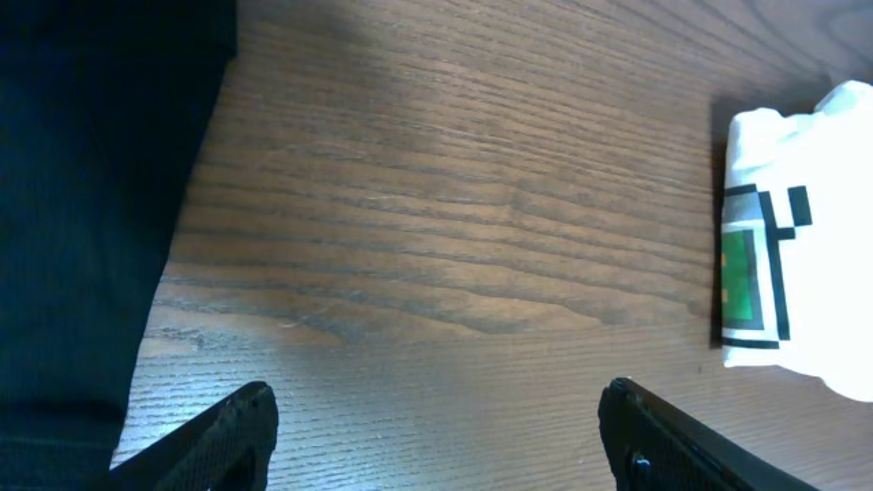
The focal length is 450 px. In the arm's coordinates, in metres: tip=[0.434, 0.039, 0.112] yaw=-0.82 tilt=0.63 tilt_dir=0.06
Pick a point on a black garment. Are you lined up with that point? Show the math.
Black garment: pixel (113, 62)
Going straight down, the gripper lands at: (325, 321)
Offset right in the picture ≈ -0.082 m
Offset up in the picture ≈ 0.103 m
Picture right, in the arm's axes = (cos(yaw), sin(yaw)) = (cos(-0.82), sin(-0.82)) = (0.682, -0.731)
Picture up, in the arm's axes = (-sin(yaw), cos(yaw)) = (0.731, 0.682)
Move = offset right × picture right + offset up × picture up = -0.082 × (0.682, -0.731) + 0.103 × (0.731, 0.682) = (0.019, 0.130) m
New position = tip + move = (0.434, 0.039) + (0.019, 0.130) = (0.453, 0.169) m
Length of the move = √(0.019² + 0.130²) = 0.131 m
Lined up (within 0.02 m)? 0.131 ≥ 0.02, so no
